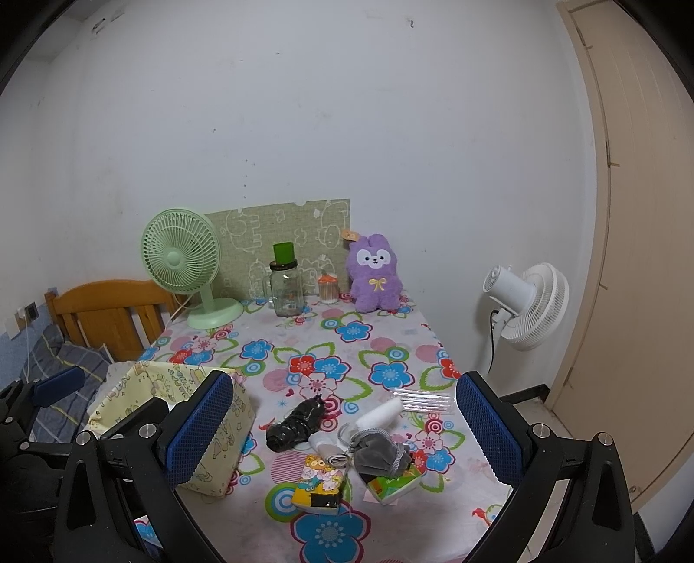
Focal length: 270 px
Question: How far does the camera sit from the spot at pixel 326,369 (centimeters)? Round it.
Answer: 48cm

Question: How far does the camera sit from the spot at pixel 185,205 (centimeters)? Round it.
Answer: 68cm

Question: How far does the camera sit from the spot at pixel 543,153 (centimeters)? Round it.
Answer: 67cm

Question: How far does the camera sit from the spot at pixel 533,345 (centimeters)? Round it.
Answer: 62cm

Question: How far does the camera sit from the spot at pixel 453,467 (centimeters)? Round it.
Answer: 27cm

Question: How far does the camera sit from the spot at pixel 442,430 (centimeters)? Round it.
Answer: 33cm

